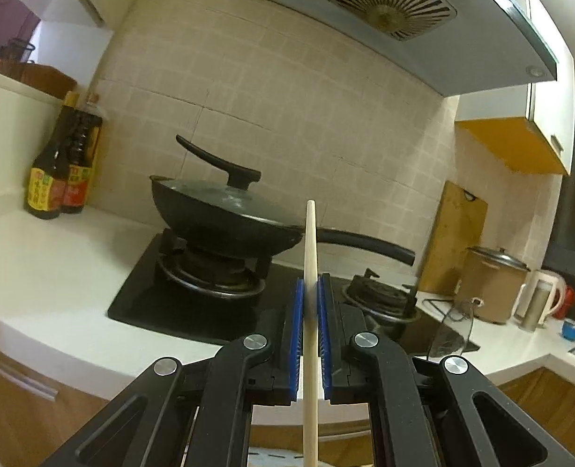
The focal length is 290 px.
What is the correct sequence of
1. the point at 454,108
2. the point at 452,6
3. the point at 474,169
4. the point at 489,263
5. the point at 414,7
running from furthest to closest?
the point at 474,169 → the point at 454,108 → the point at 489,263 → the point at 414,7 → the point at 452,6

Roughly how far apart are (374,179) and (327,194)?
0.592ft

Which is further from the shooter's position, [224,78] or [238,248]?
[224,78]

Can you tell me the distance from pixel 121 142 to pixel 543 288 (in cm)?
149.7

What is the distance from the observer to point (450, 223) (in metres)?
1.031

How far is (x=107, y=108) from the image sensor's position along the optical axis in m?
0.653

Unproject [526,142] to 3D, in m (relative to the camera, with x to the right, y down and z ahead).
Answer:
(0.929, -0.343, 0.795)

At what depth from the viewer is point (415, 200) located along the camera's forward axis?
0.991m

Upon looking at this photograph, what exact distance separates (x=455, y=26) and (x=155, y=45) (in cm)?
85.6

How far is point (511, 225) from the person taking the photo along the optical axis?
110.8 centimetres

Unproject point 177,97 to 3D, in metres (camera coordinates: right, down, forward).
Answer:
(-0.319, -0.376, 0.706)

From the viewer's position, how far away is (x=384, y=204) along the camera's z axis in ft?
3.142

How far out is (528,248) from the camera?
3.339 ft

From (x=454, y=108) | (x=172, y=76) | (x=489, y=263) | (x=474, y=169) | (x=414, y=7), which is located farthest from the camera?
(x=474, y=169)

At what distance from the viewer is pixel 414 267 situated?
3.458 ft

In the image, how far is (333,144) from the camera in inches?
33.88

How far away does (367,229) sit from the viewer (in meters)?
0.960

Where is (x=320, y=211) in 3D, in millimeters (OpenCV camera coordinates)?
(103, -67, 899)

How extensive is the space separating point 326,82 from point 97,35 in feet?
2.443

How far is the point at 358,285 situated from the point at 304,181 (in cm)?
36.3

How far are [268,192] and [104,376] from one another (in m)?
0.687

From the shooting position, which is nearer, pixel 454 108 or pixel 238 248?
pixel 238 248
